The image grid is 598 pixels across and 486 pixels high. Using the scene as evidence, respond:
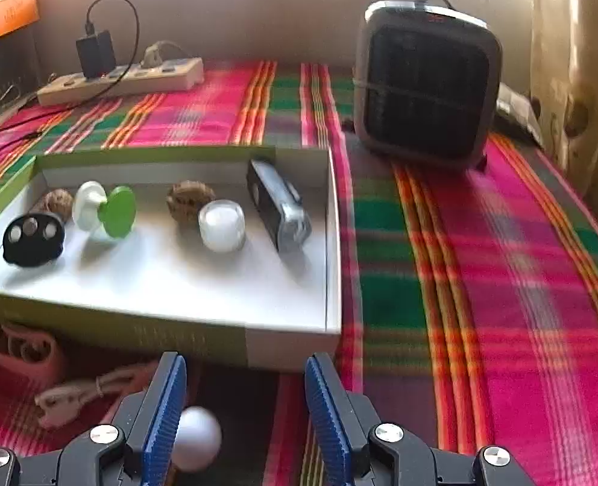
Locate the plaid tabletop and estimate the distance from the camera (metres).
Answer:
[516, 322], 0.188 metres

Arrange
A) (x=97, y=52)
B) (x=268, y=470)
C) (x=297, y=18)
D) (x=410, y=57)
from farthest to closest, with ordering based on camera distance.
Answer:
(x=297, y=18) → (x=97, y=52) → (x=410, y=57) → (x=268, y=470)

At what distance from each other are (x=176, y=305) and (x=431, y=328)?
0.446 feet

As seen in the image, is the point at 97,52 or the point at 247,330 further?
the point at 97,52

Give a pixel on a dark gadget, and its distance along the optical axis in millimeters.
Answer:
[281,210], 202 millimeters

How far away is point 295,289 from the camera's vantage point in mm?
198

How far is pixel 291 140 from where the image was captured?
12.81 inches

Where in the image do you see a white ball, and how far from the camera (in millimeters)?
(198,436), 118 millimeters

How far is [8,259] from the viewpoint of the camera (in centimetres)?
18.5

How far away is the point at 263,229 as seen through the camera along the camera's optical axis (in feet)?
0.760

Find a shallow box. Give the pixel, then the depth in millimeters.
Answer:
(293, 331), 138 millimeters

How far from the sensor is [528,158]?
34.9 centimetres

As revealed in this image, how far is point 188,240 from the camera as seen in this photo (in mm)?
222

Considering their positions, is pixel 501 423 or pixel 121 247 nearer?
pixel 501 423

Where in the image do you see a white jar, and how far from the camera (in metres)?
[220,226], 0.206 metres

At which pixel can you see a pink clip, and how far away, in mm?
[26, 350], 143 mm

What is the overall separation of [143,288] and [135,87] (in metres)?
0.351

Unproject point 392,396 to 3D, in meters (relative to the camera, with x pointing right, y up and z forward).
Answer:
(0.045, -0.069, 0.156)

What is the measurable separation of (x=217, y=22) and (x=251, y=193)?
428mm

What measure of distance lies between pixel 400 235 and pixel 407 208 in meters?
0.032

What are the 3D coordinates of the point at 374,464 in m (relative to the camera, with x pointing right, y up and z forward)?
(0.019, -0.049, 0.072)

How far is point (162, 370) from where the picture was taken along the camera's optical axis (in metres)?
0.098

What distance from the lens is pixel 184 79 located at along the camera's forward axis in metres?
0.420
